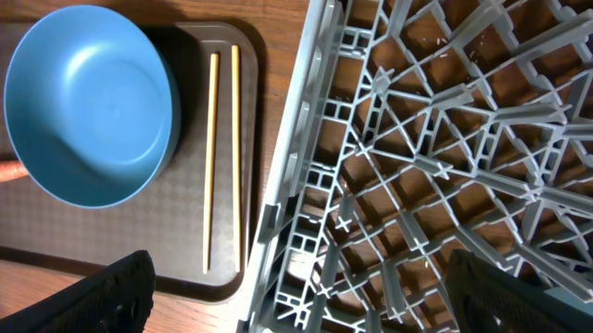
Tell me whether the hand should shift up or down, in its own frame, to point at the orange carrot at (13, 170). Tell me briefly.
It's down in the gripper's frame.
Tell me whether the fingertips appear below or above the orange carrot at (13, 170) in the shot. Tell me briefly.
The fingertips appear below the orange carrot at (13, 170) in the shot.
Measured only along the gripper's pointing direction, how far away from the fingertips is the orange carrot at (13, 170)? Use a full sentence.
Moving straight along its axis, the tool tip reaches the level of the orange carrot at (13, 170) after 25.2 cm.
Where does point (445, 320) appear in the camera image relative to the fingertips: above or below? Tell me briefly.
In the camera image, point (445, 320) is below the fingertips.
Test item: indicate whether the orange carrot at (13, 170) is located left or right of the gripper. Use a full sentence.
To grasp the orange carrot at (13, 170), the jaws have to slide left.
